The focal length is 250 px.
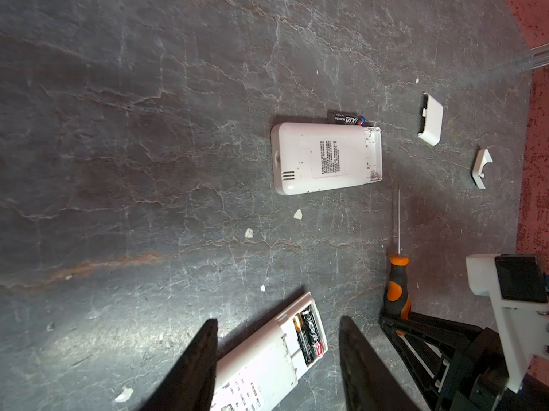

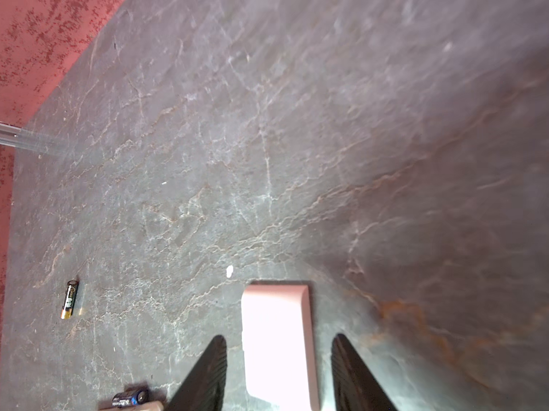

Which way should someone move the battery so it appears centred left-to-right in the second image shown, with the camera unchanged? Right.
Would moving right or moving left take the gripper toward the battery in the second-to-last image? Right.
